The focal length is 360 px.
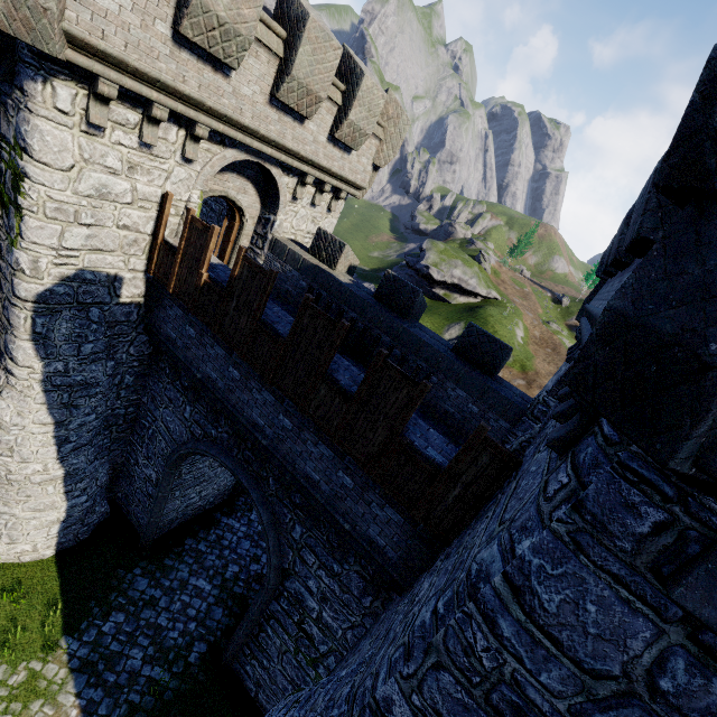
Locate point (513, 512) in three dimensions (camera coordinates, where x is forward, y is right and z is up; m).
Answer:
(3.76, 1.63, -1.62)

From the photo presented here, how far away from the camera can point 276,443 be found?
8367 mm

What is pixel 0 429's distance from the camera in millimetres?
9453

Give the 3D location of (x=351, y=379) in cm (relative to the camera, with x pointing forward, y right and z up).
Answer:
(752, -15, -43)

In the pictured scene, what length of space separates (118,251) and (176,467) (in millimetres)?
6690

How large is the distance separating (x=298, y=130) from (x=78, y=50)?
17.2ft

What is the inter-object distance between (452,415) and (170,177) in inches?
371

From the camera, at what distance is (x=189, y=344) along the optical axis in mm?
9562

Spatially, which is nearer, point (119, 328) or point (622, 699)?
point (622, 699)

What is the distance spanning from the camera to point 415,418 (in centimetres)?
734

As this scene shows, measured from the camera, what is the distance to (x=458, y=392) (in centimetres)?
966

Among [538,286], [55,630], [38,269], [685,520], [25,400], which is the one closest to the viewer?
[685,520]

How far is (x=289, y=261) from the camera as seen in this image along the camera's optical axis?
1205 cm

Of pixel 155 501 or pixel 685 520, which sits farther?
pixel 155 501

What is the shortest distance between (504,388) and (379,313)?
4047mm

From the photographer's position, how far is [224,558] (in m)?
14.4

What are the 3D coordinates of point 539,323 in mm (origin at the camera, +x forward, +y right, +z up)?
(52438, 26465, 5162)

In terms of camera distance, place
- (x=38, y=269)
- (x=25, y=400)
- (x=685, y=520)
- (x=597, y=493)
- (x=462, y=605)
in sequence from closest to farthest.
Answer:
1. (x=685, y=520)
2. (x=597, y=493)
3. (x=462, y=605)
4. (x=38, y=269)
5. (x=25, y=400)

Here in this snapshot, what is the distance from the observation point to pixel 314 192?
41.9 ft

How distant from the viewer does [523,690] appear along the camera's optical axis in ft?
10.4

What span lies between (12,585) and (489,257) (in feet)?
211

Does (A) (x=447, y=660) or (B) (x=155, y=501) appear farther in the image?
(B) (x=155, y=501)

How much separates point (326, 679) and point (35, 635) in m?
9.46
